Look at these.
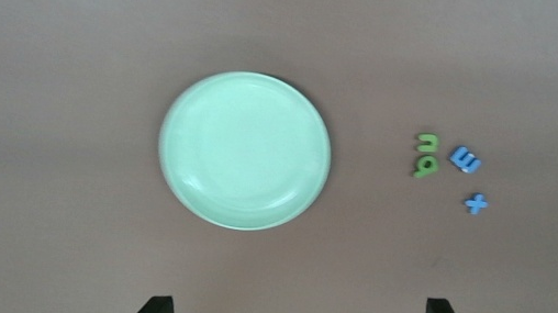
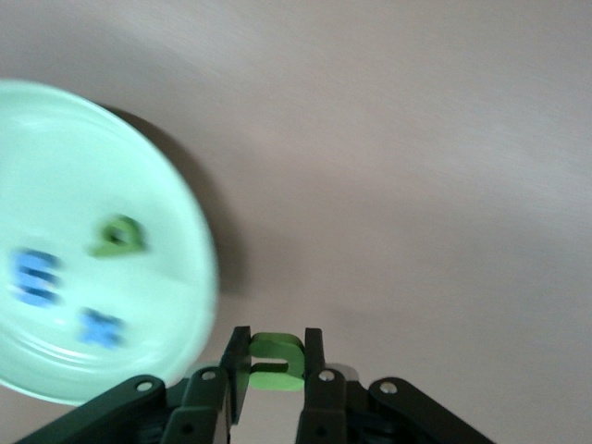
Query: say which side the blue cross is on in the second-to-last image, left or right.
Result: Right
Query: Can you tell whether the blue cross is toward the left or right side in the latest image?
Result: Left
